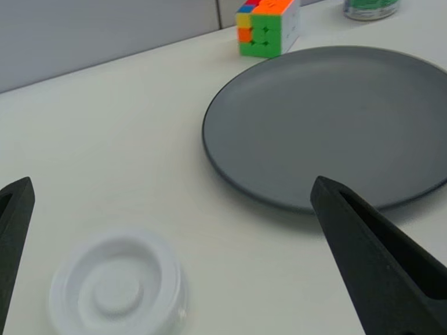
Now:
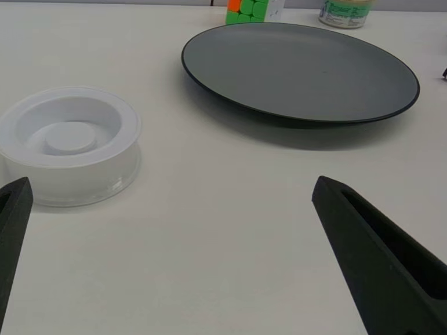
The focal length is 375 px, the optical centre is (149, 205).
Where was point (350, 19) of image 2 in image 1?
[381, 9]
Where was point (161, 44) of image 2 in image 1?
[179, 108]
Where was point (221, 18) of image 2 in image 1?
[234, 47]
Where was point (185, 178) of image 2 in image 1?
[235, 308]
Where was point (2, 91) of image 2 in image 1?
[42, 219]
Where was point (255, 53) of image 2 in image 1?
[279, 99]
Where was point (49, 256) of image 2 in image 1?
out of view
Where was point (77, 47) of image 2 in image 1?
[98, 135]
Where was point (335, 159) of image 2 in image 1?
hidden
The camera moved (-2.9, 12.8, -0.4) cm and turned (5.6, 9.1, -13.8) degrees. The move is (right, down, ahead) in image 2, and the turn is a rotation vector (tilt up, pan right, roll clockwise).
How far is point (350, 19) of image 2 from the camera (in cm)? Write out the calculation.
Match in image 1: (381, 9)
Lens distortion: small
With the camera's turn undone = (381, 9) rotated by (-5.6, -9.1, 13.8) degrees = (329, 113)
Parallax in y = 113 - 19 = 94 px
Pixels from centre = 113 - 205 = -92 px
Depth = (focal length * move down - pixels from centre * move ahead) / parallax = (375 * 12.8 - (-92) * (-0.4)) / 94 = (4800 - 36.8) / 94 = 4763.2 / 94 = 50.7 cm
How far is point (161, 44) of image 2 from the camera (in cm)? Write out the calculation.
Match in image 1: (179, 108)
Lens distortion: small
With the camera's turn undone = (179, 108) rotated by (-5.6, -9.1, 13.8) degrees = (137, 149)
Parallax in y = 149 - 44 = 105 px
Pixels from centre = 149 - 205 = -56 px
Depth = (focal length * move down - pixels from centre * move ahead) / parallax = (375 * 12.8 - (-56) * (-0.4)) / 105 = (4800 - 22.4) / 105 = 4777.6 / 105 = 45.5 cm
